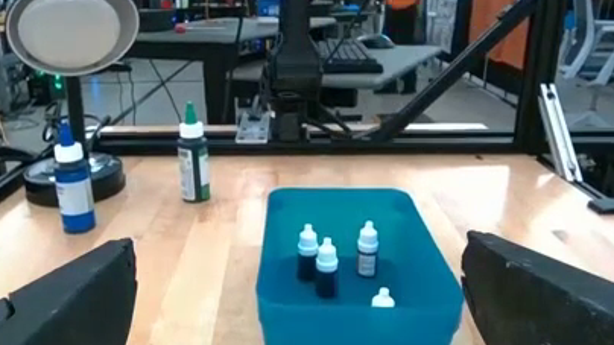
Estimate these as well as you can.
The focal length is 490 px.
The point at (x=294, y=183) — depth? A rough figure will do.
66 centimetres

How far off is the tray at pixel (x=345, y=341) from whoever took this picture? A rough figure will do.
31 centimetres

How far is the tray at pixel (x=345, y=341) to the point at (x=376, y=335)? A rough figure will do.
2 centimetres

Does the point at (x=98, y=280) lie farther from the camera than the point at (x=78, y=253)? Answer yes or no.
No

